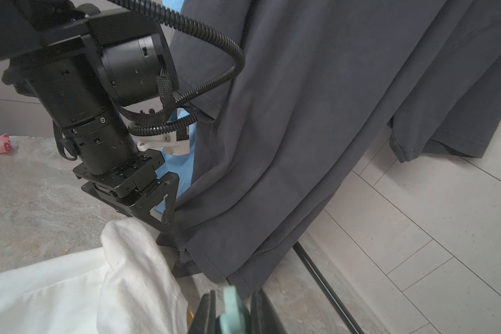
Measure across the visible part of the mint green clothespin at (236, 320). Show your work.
Real size ≈ 1.0 cm
Edge pixels: (217, 320), (249, 321)
Size in the image = √((249 - 217)² + (321 - 320)²) = 32 px
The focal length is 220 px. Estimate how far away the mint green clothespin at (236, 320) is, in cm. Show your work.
Distance from the camera = focal length · real size / size in the image = 220 · 1.0 / 32 = 6.9 cm
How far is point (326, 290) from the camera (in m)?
0.483
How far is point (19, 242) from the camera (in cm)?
35.3
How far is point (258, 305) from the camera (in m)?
0.074
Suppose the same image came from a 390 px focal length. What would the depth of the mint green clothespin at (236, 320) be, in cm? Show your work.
Distance from the camera = focal length · real size / size in the image = 390 · 1.0 / 32 = 12.2 cm
